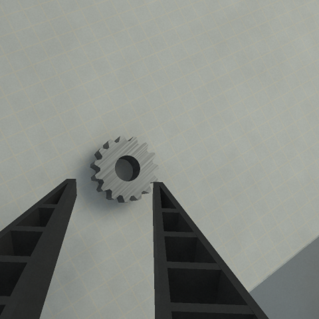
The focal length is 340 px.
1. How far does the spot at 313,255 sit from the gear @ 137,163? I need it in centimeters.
about 103 cm
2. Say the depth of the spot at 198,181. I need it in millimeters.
about 188 mm
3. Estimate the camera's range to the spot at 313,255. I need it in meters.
about 1.04 m
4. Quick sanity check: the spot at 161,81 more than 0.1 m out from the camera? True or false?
true
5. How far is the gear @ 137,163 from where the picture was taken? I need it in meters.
about 0.17 m
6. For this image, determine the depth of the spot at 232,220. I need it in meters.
about 0.19 m
